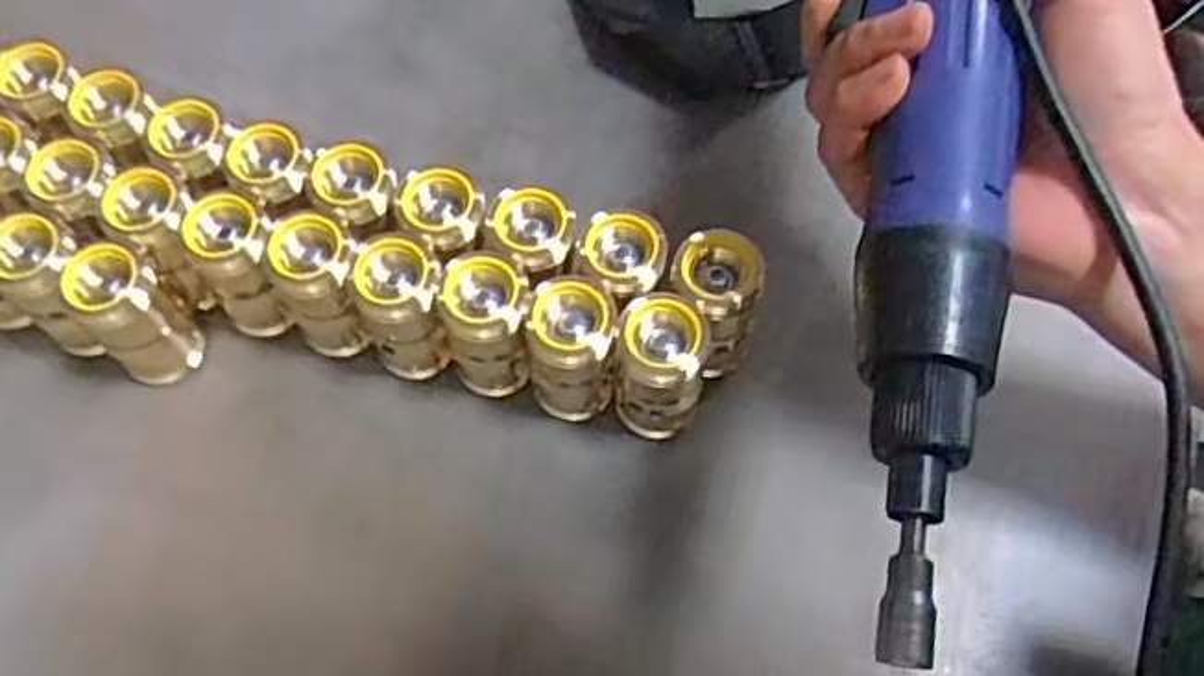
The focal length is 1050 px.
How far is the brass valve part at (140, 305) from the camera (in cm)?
38.3
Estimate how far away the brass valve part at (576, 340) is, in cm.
37.7
